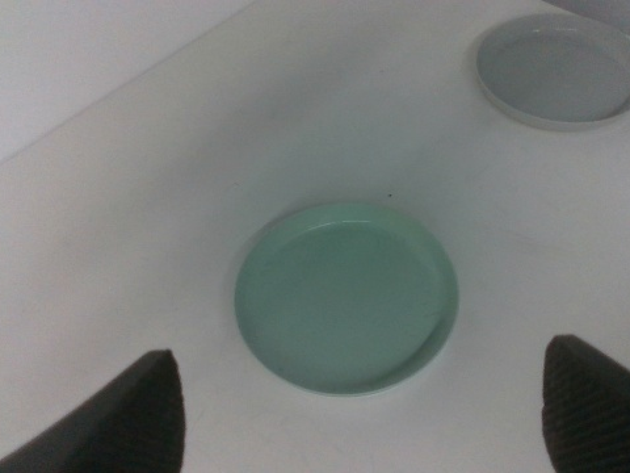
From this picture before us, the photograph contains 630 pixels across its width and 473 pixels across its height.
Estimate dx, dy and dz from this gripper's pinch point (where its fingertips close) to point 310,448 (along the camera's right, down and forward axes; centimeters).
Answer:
(-1.4, 12.6, 32.4)

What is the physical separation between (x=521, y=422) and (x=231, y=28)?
24.24 inches

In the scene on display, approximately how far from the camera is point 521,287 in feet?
1.658

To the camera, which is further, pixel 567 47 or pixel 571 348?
pixel 567 47

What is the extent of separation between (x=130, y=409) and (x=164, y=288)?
0.468 m

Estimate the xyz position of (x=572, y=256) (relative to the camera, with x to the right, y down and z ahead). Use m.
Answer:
(0.229, 0.018, 0.518)

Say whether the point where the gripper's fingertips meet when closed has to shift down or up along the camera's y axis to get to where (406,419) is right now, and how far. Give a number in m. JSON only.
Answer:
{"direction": "down", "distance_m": 0.108}

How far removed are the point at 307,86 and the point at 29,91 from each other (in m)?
0.300

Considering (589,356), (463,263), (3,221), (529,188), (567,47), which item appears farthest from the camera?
(567,47)

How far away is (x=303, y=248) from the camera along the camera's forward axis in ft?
1.810

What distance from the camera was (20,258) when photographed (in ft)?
1.937

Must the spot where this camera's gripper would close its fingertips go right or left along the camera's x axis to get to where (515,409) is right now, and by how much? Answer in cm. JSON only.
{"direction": "right", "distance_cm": 14.0}

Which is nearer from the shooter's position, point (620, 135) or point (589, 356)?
point (589, 356)

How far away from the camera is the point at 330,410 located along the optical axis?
460 mm

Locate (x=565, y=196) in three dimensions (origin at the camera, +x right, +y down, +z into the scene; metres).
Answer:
(0.239, -0.038, 0.559)

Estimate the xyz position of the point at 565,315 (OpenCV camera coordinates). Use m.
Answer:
(0.207, 0.066, 0.484)

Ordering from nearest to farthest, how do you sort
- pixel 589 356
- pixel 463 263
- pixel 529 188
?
1. pixel 589 356
2. pixel 463 263
3. pixel 529 188

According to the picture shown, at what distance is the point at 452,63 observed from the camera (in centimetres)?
70.6

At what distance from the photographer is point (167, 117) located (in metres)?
0.703

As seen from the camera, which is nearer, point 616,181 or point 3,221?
point 616,181

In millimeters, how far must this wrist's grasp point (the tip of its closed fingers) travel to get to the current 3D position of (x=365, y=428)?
349

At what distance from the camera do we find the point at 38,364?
516 millimetres

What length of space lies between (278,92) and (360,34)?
0.477 feet

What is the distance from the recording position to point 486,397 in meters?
0.450

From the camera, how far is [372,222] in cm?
55.6

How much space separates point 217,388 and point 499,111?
41.3 centimetres

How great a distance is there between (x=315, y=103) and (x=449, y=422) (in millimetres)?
399
